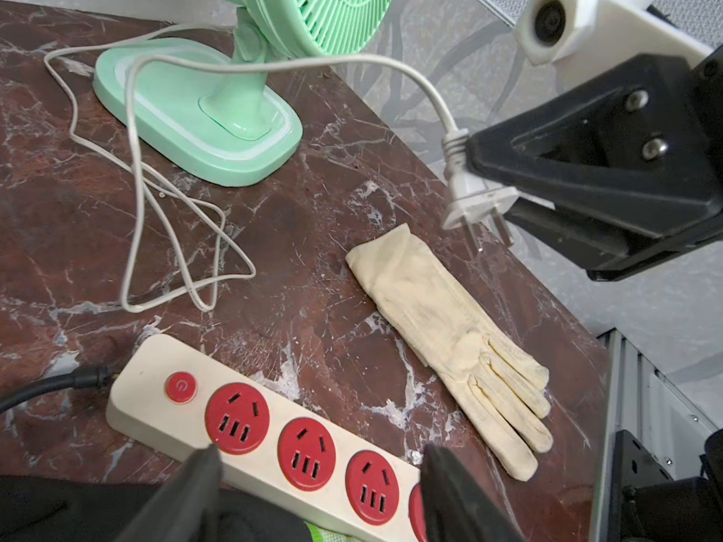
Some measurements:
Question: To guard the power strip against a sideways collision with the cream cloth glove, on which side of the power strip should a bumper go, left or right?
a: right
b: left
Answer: a

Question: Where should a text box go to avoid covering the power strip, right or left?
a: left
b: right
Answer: b

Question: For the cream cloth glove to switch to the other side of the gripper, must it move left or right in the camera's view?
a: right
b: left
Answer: b

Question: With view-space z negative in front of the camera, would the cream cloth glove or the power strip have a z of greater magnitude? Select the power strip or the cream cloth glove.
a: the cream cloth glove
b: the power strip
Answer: a

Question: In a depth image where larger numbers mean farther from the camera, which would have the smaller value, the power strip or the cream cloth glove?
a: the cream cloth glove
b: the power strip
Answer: b

